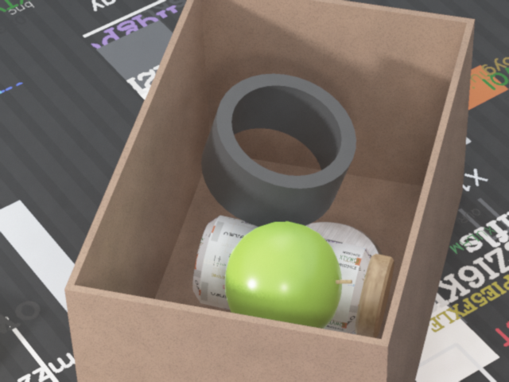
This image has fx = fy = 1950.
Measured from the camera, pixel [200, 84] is 1.4 m away.
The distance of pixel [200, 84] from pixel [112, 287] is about 0.2 m.
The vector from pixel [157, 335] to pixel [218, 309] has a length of 0.2 m.
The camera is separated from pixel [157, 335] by 1.2 m.
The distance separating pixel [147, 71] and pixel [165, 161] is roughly 0.2 m.
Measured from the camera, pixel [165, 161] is 1.4 m away.
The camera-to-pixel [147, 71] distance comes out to 1.6 m.
